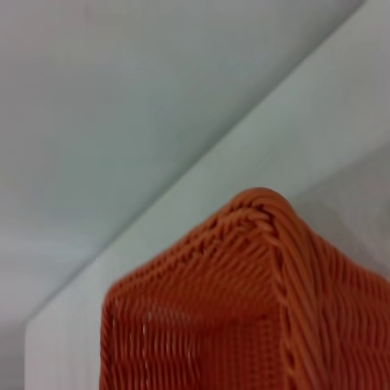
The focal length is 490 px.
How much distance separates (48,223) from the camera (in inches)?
20.96

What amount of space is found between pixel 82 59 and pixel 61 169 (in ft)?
0.449

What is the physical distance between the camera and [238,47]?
35.6cm

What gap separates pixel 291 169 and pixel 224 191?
3.09 inches

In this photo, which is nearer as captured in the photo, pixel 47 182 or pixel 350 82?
pixel 350 82

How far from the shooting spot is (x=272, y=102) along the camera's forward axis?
38.0cm

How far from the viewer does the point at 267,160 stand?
14.67 inches

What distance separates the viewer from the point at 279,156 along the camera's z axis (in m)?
0.363

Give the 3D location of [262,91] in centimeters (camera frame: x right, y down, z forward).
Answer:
(5.4, -8.4, 39.9)

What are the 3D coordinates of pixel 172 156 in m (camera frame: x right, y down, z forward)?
(-0.022, -0.036, 0.463)

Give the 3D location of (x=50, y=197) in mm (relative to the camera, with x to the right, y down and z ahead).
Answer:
(-142, 3, 489)

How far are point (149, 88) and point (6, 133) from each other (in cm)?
11.9

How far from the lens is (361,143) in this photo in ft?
0.987

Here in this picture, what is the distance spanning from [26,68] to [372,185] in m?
0.239

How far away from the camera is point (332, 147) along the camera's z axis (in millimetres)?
320

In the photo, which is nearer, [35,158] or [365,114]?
[365,114]

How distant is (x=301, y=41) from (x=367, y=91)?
0.075m

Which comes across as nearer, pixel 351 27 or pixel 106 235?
pixel 351 27

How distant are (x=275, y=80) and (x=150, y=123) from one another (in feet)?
0.353

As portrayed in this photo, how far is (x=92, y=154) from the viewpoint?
0.438 m

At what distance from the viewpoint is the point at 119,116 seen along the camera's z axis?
0.400m
